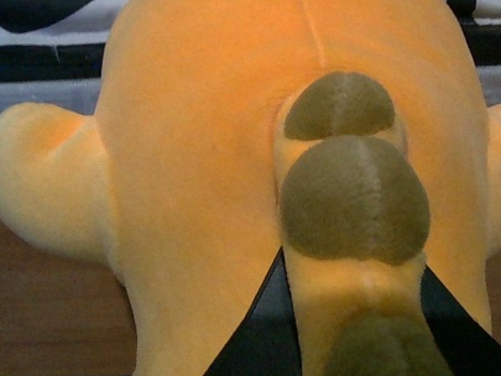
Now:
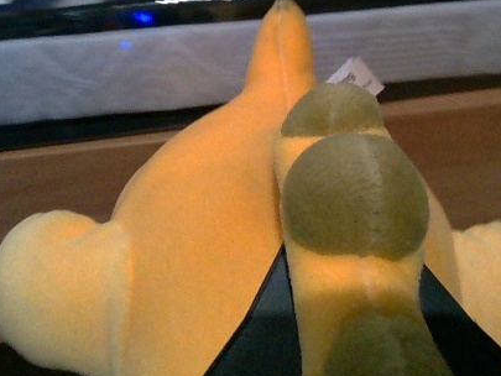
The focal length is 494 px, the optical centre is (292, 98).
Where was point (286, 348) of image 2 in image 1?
on the gripper
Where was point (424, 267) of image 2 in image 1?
on the gripper
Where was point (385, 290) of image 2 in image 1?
on the gripper
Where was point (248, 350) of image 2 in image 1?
on the gripper
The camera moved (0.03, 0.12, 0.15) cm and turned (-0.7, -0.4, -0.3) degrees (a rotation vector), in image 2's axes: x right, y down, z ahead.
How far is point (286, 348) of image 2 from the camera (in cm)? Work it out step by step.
Same point in image 1: it moves with the camera, so can't triangulate
Estimated depth ≈ 6.1 cm
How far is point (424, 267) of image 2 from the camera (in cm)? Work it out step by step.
Same point in image 1: it moves with the camera, so can't triangulate
Estimated depth ≈ 7.6 cm
